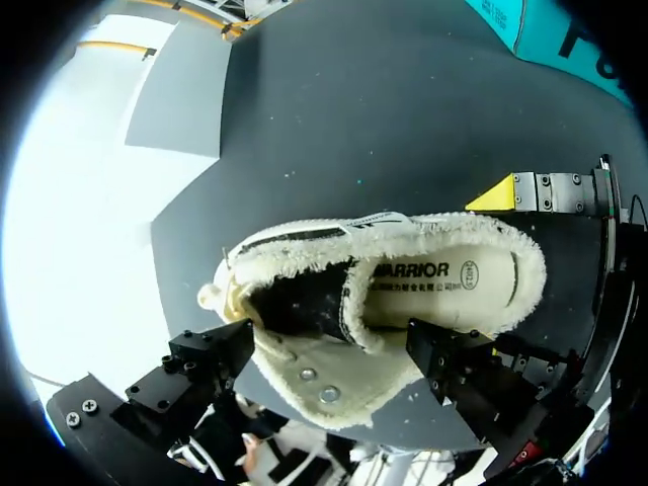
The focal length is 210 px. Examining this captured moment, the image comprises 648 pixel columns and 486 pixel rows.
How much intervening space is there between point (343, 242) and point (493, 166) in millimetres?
126

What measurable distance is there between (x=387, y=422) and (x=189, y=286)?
1.201 feet

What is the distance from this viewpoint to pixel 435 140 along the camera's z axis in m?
0.130

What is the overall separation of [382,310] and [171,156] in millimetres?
282

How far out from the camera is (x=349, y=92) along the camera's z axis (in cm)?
15.4

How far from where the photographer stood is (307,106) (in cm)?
17.4

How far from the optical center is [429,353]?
0.079m

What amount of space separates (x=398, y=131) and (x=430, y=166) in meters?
0.038

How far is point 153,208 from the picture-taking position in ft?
1.065

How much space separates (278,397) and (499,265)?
0.299m

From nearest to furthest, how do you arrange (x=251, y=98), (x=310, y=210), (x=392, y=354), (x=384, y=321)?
(x=392, y=354)
(x=384, y=321)
(x=310, y=210)
(x=251, y=98)

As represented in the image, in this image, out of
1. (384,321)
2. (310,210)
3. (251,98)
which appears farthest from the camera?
(251,98)

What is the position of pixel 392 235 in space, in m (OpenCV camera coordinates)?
(0.025, -0.007, 0.089)

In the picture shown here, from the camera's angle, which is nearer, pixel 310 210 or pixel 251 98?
pixel 310 210

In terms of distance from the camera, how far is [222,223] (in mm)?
245

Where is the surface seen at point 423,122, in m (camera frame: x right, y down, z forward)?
(0.069, -0.099, 0.132)

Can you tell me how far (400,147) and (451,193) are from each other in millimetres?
52

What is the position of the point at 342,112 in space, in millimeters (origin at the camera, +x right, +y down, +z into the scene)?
(8, -121, 160)

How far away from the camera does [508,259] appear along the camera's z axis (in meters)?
0.093

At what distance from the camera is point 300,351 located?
12.2 cm

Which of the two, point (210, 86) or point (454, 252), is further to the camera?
point (210, 86)

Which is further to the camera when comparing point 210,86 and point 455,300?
point 210,86

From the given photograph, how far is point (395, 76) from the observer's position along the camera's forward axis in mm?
133
